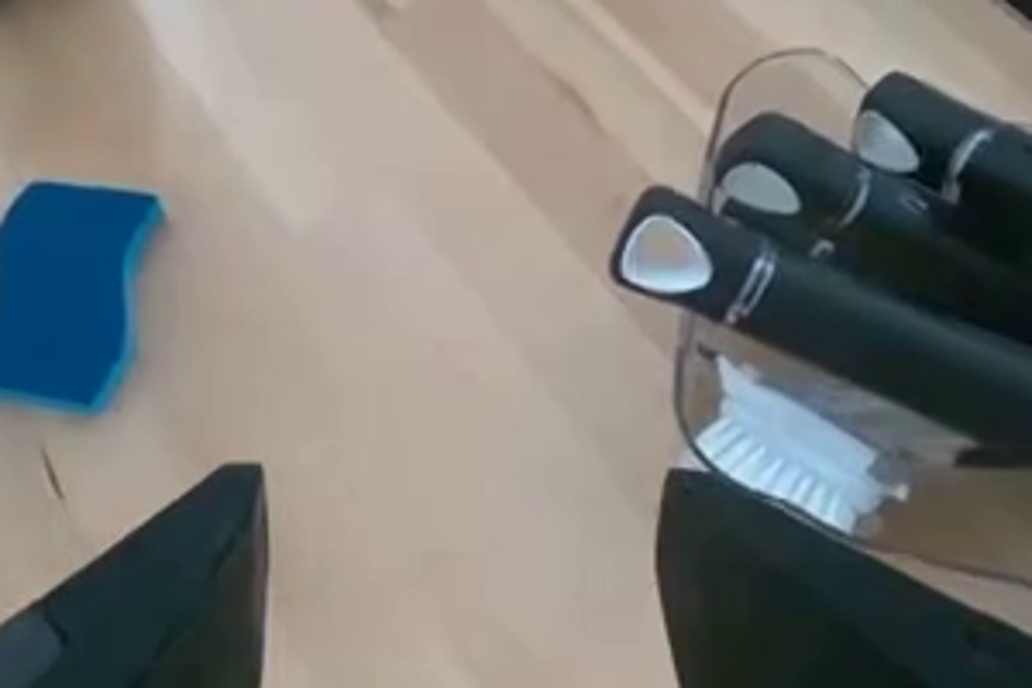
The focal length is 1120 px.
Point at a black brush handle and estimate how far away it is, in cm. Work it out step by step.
Location: (947, 369)
Endpoints: (873, 389), (911, 304)
Size in the image = sqrt((911 - 873)^2 + (389 - 304)^2) = 93 px
Actual size ≈ 2.8 cm
Depth = focal length * actual size / size in the image = 1120 * 2.8 / 93 = 33.7 cm
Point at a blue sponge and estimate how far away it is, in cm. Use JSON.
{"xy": [53, 349], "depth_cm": 48.0}
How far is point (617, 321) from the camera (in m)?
0.467
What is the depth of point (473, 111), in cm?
52.5
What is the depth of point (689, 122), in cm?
50.8
